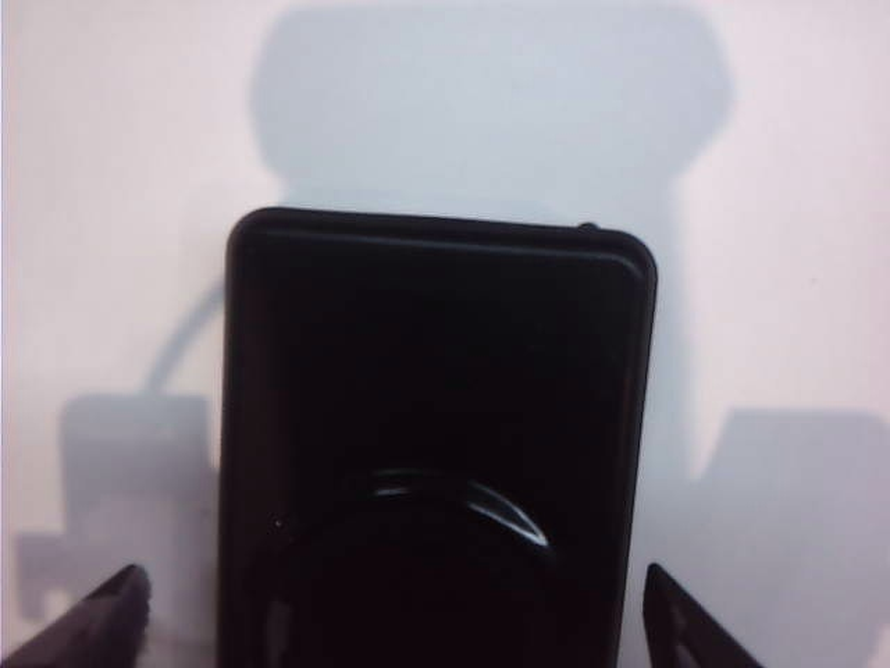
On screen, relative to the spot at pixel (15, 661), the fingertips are higher.
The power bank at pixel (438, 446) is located 2.1 centimetres from the end effector's fingertips.
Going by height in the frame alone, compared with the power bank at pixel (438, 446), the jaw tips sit lower.
